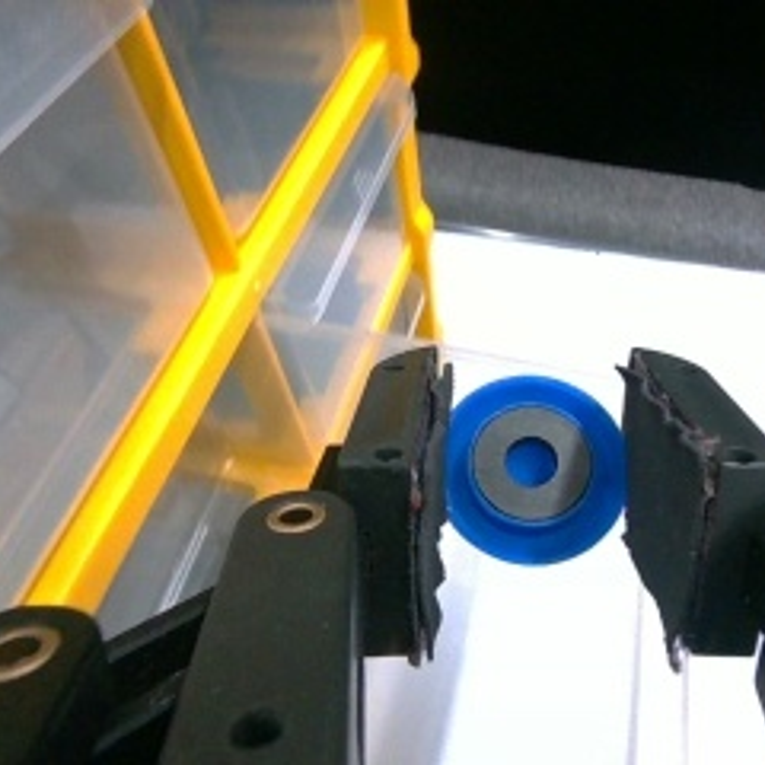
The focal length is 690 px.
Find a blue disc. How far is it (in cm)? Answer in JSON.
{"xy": [546, 540], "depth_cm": 8.8}
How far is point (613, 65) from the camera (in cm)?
129.9
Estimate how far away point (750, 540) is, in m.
0.073
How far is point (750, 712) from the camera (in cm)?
30.8
